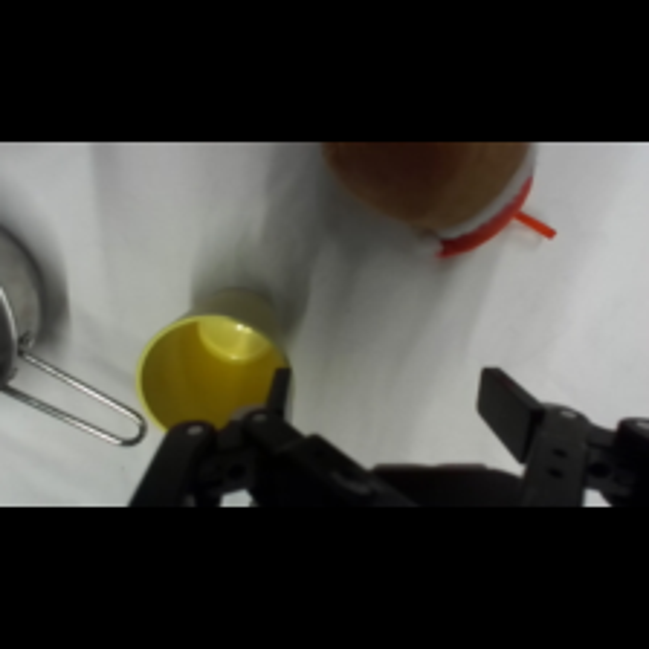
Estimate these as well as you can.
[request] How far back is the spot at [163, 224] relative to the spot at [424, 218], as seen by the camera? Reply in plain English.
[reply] My estimate is 4.6 cm.
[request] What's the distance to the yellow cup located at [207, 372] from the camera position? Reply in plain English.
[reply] Estimated at 23.9 cm.
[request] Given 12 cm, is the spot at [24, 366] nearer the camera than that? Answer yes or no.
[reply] No.
